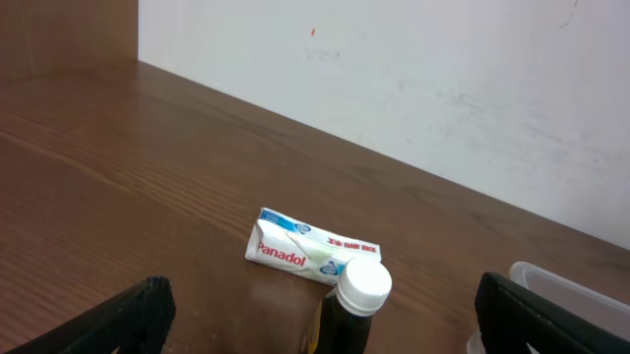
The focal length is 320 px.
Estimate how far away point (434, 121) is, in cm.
57.4
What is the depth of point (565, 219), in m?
0.587
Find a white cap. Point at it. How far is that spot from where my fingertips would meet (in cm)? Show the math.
Where the fingertips would meet: pixel (314, 291), depth ≈ 9.5 cm
White cap: pixel (364, 285), depth ≈ 18.3 cm
Forward = object depth - fingertip depth = 18.3 - 9.5 = 8.8 cm
Right of the fingertips ≈ 2.8 cm
Down from the fingertips ≈ 2.8 cm
Distance = √(forward² + right² + down²) = √(8.8² + 2.8² + 2.8²) = 9.6 cm
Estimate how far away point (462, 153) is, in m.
0.585
